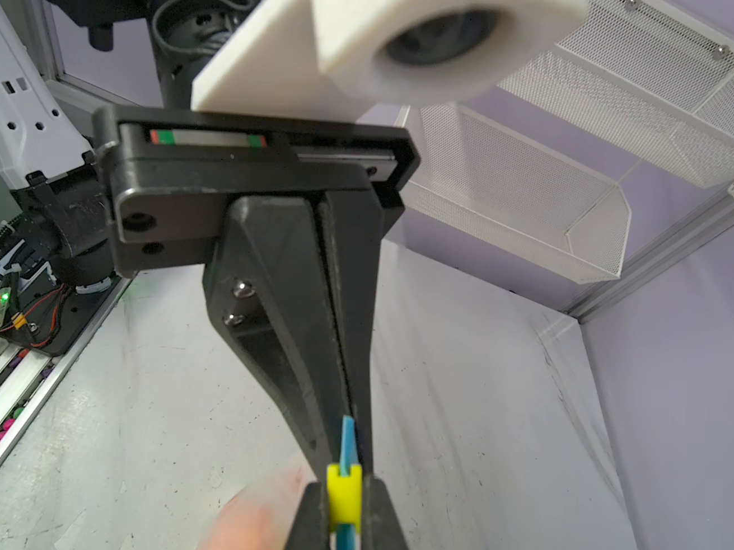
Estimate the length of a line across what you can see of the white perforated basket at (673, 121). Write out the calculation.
Actual span ≈ 15.5 cm
Edge pixels: (625, 148), (691, 17)
Span in pixels = √((691 − 625)² + (148 − 17)²) = 147 px
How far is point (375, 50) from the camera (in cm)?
6.2
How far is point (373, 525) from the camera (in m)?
0.07
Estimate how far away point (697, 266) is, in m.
0.57
